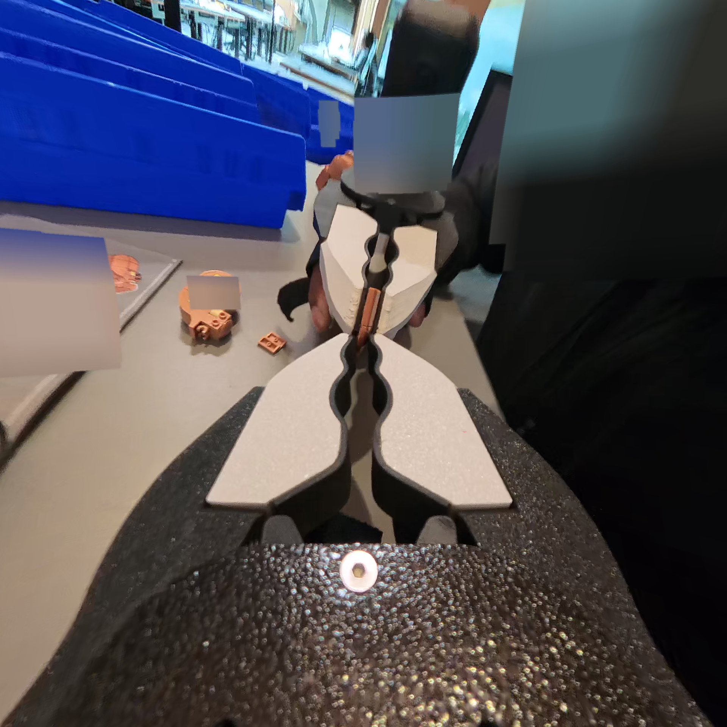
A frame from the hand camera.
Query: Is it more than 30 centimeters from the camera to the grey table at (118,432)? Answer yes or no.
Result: no
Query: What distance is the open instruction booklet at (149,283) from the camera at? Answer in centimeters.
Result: 24.1 centimeters
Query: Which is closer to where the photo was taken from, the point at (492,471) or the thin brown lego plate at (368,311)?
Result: the point at (492,471)
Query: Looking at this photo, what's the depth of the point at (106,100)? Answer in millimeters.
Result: 228 millimeters
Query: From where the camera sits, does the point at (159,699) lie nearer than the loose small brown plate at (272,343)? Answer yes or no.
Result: yes
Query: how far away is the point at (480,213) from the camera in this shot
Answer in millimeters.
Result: 380 millimeters
